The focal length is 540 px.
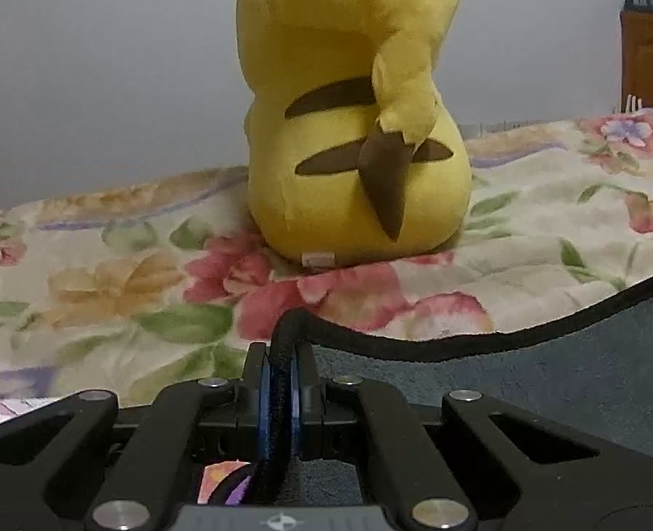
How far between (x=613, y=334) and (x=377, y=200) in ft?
0.885

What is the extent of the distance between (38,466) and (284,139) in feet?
1.505

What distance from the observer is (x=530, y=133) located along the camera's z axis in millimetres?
831

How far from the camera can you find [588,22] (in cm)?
152.8

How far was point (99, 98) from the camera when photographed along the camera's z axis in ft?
4.396

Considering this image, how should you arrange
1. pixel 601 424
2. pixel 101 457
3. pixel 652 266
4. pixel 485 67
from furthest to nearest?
1. pixel 485 67
2. pixel 652 266
3. pixel 601 424
4. pixel 101 457

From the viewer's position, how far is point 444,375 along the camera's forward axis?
0.672 ft

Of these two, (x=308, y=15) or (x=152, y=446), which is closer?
(x=152, y=446)

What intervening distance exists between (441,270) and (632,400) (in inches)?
11.72

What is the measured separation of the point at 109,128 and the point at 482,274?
122.5 centimetres

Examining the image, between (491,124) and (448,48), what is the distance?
0.286 m

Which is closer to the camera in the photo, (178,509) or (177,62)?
(178,509)

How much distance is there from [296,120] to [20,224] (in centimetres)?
42.3

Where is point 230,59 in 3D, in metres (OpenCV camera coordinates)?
(-0.257, -0.559, 1.376)

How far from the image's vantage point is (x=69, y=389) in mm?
368

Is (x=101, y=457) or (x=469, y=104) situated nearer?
(x=101, y=457)

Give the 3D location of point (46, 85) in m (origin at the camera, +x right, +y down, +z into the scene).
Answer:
(-0.772, -0.492, 1.288)

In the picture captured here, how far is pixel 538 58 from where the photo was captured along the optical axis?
5.104 ft

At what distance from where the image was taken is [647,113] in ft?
2.801

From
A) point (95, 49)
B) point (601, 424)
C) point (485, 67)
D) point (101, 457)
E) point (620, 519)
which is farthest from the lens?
point (485, 67)

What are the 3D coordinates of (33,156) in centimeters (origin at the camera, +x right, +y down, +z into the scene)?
(-83.9, -30.5, 136.3)

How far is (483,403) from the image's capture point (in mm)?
93

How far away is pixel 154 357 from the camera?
0.404m
